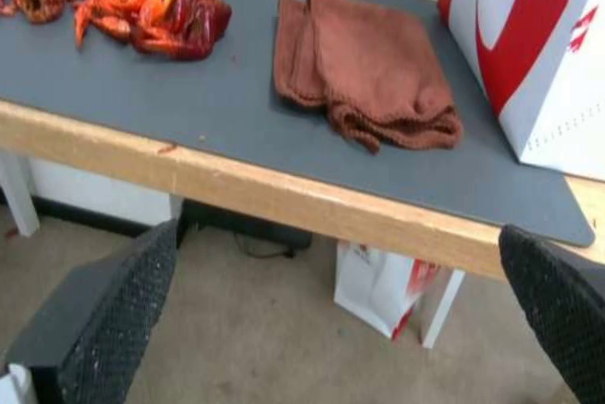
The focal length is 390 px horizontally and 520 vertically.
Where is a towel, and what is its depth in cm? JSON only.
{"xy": [367, 75], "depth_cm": 32.3}
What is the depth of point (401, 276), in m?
1.035
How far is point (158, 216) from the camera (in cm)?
119.9
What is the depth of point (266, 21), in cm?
39.0
